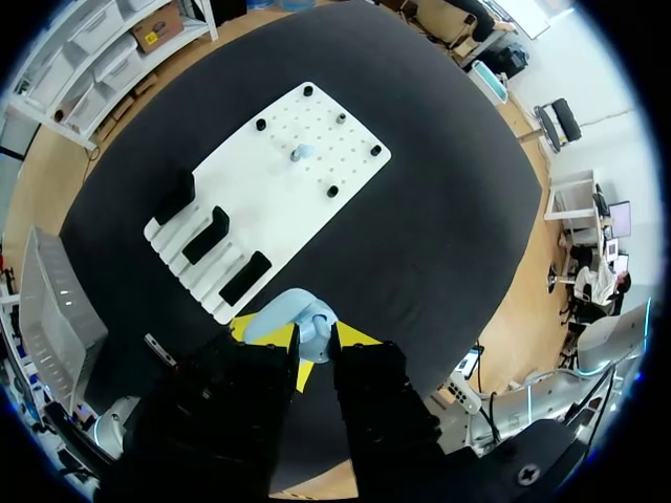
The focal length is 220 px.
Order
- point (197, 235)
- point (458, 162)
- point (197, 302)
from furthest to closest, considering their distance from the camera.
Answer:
point (458, 162) → point (197, 302) → point (197, 235)

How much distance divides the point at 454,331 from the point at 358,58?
1.535 feet

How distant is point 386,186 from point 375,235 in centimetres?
6.5

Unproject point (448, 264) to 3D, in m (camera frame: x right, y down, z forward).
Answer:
(0.180, 0.029, 0.281)

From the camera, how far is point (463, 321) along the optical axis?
0.29 meters

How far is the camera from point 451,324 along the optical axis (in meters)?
0.28

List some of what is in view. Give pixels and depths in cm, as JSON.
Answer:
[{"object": "case", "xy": [299, 310], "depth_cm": 10.9}]

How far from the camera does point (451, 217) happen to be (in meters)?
0.28

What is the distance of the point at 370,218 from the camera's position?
262 mm

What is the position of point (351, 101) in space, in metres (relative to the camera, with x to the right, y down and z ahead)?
(0.040, -0.199, 0.260)

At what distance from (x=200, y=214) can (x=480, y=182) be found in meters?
0.42

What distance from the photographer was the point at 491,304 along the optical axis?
30.0 cm

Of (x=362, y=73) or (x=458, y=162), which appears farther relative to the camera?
(x=458, y=162)

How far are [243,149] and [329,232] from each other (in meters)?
0.14

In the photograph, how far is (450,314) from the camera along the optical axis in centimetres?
28.3

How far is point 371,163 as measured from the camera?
0.26m

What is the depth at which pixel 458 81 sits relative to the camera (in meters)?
0.30

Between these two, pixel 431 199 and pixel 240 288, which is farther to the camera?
pixel 431 199
